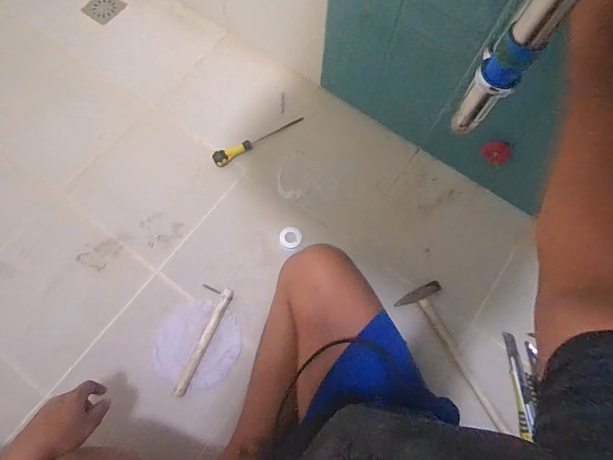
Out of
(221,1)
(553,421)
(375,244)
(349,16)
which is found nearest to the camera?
(553,421)

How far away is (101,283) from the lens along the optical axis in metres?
0.854

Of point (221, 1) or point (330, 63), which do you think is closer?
point (330, 63)

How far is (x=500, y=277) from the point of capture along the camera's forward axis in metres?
0.835

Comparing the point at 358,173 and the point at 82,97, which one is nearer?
the point at 358,173

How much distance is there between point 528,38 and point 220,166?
0.688 metres

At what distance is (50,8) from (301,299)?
1062 millimetres

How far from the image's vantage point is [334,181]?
0.891 metres

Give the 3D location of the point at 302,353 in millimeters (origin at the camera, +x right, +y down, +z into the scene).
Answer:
(-7, 207, 618)

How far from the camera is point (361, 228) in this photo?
86.6 cm

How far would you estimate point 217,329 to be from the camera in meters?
0.770

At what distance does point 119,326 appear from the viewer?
30.62 inches

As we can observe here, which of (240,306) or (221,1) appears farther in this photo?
(221,1)

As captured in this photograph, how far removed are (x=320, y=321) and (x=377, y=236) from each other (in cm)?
31.5

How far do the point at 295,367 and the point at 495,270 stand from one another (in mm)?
522

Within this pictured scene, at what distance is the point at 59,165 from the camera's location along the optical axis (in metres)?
1.098

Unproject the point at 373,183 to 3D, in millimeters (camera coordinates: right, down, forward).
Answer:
(163, -113, 898)

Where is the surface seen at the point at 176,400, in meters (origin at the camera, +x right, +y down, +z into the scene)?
(-0.253, 0.334, 0.719)

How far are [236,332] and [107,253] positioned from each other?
344mm

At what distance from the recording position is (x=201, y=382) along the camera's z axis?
0.738 m

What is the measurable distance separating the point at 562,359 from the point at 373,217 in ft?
2.014

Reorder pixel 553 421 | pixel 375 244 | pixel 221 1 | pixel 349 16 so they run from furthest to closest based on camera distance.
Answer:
pixel 221 1
pixel 375 244
pixel 349 16
pixel 553 421

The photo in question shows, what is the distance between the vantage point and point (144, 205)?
33.86 inches
